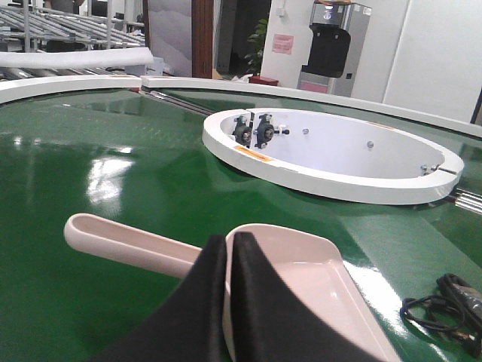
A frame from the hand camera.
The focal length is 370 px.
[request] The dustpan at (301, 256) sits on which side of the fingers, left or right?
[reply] Right
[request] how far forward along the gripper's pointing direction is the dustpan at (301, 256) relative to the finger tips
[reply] 10.1 inches
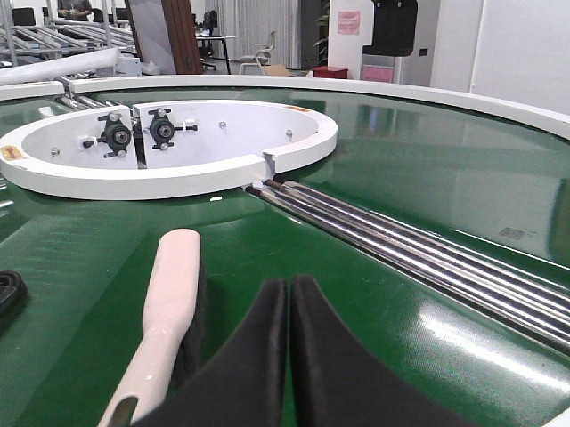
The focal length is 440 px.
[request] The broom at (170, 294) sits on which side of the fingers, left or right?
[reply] Left
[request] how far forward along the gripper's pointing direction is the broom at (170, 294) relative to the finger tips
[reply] 7.0 inches
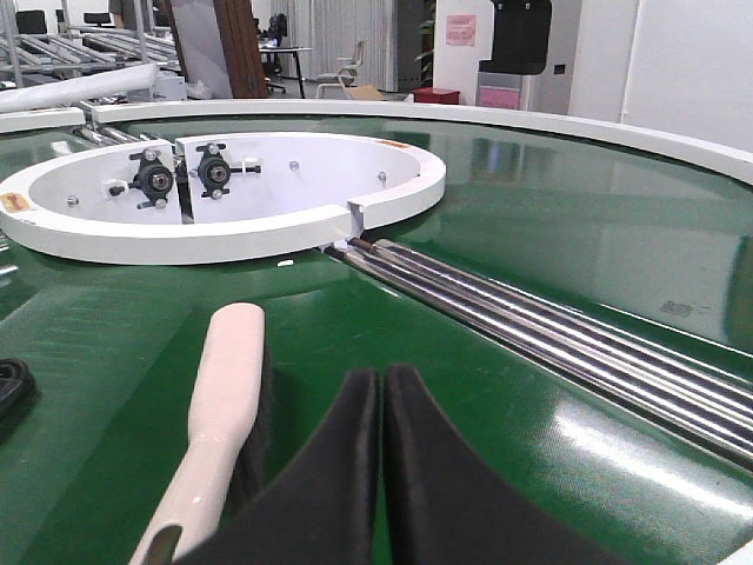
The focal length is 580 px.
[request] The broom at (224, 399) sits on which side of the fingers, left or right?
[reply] Left
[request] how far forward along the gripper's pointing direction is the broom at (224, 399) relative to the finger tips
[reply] 6.6 inches
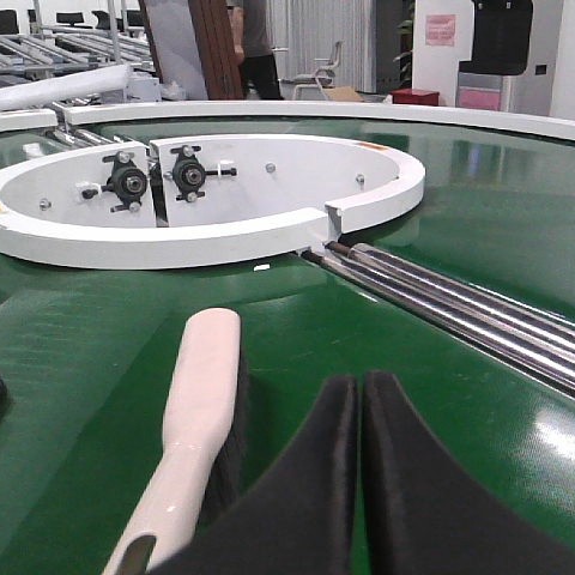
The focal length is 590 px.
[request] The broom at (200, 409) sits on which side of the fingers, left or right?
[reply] Left
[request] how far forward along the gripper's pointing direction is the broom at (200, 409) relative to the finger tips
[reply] 6.5 inches
